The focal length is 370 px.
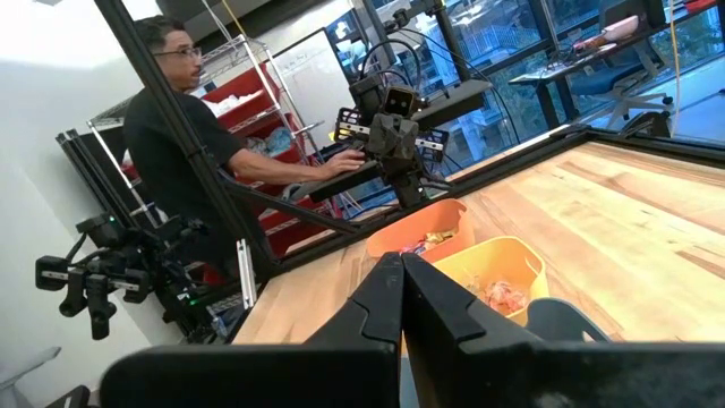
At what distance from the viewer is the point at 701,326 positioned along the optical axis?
27.0 cm

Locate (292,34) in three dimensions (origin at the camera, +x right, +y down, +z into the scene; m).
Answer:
(-0.661, -1.456, 3.141)

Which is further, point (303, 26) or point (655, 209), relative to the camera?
point (303, 26)

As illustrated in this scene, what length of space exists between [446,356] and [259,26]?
3.53m

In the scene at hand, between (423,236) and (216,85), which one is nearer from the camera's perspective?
(423,236)

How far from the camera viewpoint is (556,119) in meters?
2.62

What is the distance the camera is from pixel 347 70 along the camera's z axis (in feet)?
9.73

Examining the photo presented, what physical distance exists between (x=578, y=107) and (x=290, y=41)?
2620 millimetres

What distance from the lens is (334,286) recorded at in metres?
0.63

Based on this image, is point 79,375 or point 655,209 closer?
point 655,209

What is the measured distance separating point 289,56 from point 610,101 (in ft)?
8.86

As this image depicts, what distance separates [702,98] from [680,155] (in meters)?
3.34

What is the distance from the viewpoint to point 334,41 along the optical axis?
2.94m

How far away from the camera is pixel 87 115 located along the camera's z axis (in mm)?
2505

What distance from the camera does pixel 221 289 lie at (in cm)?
83.7

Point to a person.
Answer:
(154, 147)

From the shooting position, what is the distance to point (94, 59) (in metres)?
2.66

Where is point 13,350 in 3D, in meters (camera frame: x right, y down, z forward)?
(-2.054, 0.836, 2.110)
